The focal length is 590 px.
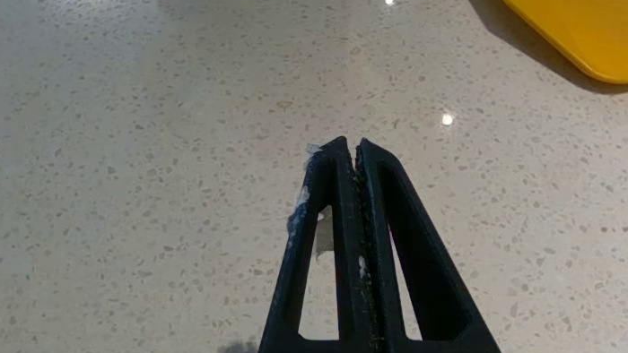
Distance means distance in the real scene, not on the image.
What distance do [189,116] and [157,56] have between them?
0.189 ft

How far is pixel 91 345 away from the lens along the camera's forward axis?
0.26 meters

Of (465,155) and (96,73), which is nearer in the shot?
(465,155)

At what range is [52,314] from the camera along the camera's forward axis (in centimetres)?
27.2

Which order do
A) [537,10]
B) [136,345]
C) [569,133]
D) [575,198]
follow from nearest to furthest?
[136,345] → [575,198] → [569,133] → [537,10]

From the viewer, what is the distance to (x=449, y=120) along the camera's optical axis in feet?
1.15

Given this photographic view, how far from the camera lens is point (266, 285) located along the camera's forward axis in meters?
0.29

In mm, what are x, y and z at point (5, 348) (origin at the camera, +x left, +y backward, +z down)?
(142, -261, 79)

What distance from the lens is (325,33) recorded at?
39.4 cm

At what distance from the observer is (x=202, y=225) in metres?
0.30

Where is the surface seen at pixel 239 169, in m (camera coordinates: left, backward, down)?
(0.041, -0.325, -0.004)

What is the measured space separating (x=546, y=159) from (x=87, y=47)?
29.4 cm

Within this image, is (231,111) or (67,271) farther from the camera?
(231,111)

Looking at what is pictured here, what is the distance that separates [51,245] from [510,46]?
1.006 ft

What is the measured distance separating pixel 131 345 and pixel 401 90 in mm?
216

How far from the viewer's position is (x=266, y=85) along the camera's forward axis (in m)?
0.36

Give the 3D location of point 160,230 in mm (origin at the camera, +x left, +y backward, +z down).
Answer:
(80, -301, 28)

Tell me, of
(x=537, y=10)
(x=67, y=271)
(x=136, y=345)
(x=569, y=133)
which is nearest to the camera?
(x=136, y=345)

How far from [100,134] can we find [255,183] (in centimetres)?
9.7

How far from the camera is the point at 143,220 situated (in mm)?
304

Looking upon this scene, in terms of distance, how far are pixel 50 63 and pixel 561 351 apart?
33.8 centimetres

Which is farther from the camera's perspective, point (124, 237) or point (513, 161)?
point (513, 161)

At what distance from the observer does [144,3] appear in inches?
16.03
